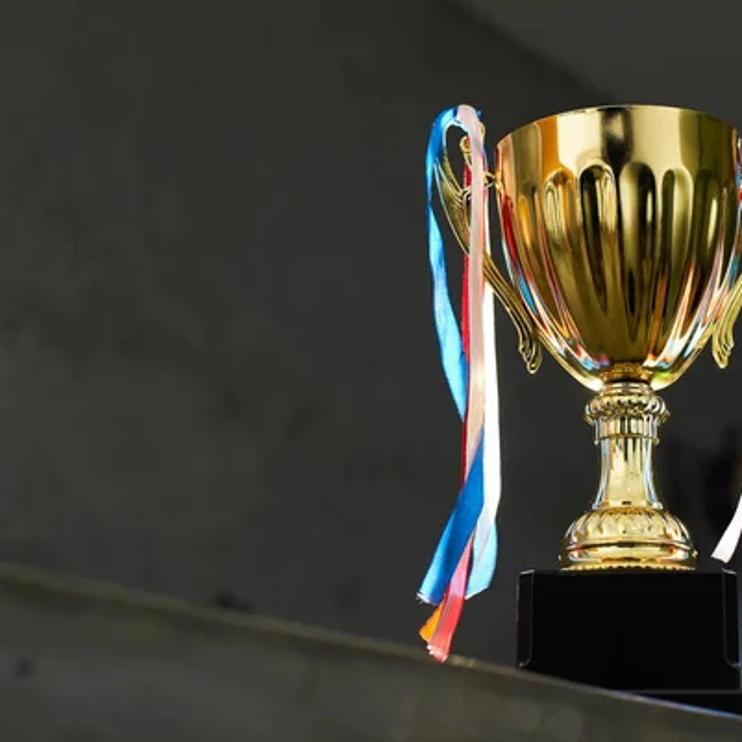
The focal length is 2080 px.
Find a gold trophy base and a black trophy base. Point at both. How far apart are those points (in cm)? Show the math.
Gold trophy base: pixel (628, 491), depth ~ 117.6 cm
Black trophy base: pixel (639, 635), depth ~ 110.6 cm
Offset across the image ~ 7.3 cm
Depth offset = 117.6 - 110.6 = 7.0 cm
Distance = sqrt(offset across the image**2 + depth offset**2) = sqrt(7.3**2 + 7.0**2) = 10.1 cm
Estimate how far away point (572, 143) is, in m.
1.203
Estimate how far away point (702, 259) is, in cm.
119.1
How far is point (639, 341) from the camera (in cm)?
120.2
